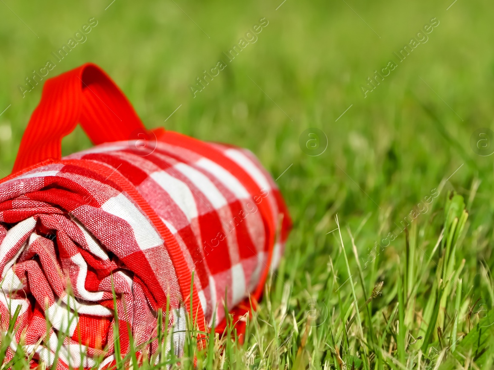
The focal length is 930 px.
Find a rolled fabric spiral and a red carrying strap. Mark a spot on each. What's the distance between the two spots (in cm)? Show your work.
Rolled fabric spiral: pixel (109, 238), depth ≈ 68.3 cm
Red carrying strap: pixel (75, 110), depth ≈ 78.1 cm
Offset in the image plane ≈ 11.5 cm
Depth offset = 78.1 - 68.3 = 9.8 cm
Straight-line distance = √(offset in the image plane² + depth offset²) = √(11.5² + 9.8²) = 15.1 cm
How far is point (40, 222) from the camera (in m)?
0.70
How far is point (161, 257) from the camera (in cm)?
70.2
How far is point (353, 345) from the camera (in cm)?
71.3
